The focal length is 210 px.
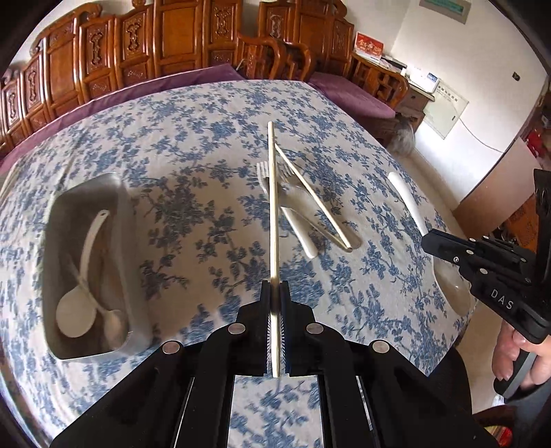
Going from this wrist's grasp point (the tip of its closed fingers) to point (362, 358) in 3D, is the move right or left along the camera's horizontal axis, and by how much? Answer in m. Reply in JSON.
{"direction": "right", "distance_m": 0.034}

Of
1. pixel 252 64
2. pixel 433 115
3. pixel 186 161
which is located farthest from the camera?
pixel 433 115

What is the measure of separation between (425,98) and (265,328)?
6.017 ft

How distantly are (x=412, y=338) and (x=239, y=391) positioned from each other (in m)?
0.220

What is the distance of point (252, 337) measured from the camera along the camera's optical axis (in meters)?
0.079

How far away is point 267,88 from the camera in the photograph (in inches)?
19.71

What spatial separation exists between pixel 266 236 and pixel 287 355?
18.9 cm

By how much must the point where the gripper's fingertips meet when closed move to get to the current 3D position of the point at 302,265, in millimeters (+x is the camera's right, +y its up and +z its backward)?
(32, -1, -111)

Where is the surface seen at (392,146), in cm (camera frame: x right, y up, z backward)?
(93.1, 69.9, -139.4)

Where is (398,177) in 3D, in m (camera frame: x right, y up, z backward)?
(0.116, 0.054, -0.170)

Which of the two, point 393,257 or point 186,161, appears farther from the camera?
point 186,161

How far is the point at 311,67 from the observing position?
60.3cm

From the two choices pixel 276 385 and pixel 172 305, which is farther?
pixel 172 305

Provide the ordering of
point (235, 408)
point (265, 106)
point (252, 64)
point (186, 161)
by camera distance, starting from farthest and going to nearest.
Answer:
point (252, 64) → point (265, 106) → point (186, 161) → point (235, 408)

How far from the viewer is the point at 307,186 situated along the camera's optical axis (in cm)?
28.7

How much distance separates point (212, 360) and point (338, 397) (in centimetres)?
4.3

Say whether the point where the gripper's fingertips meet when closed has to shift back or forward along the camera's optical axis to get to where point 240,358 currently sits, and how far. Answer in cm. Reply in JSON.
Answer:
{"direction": "back", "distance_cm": 6.1}

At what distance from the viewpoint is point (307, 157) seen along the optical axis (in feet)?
1.139

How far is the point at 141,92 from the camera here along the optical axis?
63.7 centimetres

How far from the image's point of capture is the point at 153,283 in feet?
0.649

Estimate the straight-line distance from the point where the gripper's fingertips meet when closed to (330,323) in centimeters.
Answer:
11.7

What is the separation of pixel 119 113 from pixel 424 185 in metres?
1.834

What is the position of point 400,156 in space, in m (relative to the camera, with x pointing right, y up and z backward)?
(1.041, 0.646, -1.457)

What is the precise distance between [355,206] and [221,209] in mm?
195

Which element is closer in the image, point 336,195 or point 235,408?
point 235,408

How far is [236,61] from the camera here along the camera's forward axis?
2.815ft

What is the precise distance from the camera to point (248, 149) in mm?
333
